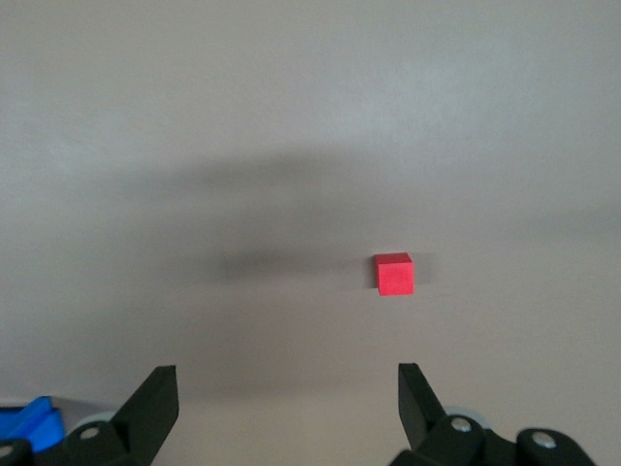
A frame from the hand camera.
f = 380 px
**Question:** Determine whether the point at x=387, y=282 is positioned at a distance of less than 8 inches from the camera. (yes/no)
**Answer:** no

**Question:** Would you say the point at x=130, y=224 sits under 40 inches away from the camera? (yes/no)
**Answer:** yes

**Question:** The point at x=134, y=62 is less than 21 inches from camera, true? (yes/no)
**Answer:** yes

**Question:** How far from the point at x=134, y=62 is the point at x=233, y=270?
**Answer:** 9.4 inches

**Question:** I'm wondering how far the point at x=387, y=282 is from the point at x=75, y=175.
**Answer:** 14.2 inches

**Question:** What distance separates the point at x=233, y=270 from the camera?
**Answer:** 16.9 inches

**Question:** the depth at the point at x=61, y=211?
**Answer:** 16.8 inches

